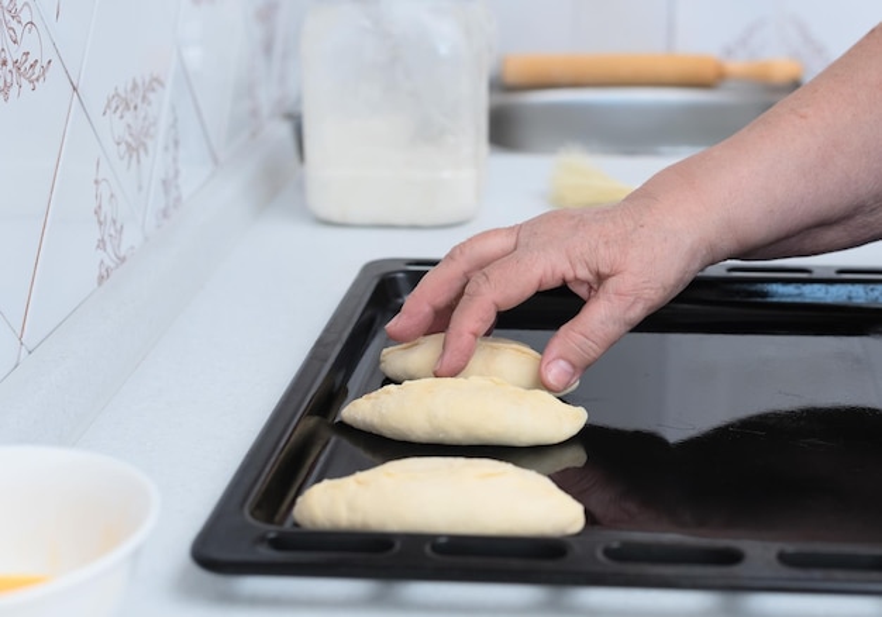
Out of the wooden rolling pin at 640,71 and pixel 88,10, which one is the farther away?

the wooden rolling pin at 640,71

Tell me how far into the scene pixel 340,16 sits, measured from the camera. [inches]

approx. 71.4 in

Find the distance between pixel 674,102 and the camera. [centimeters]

approx. 235.2 cm

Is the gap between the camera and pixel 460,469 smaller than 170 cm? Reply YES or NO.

YES

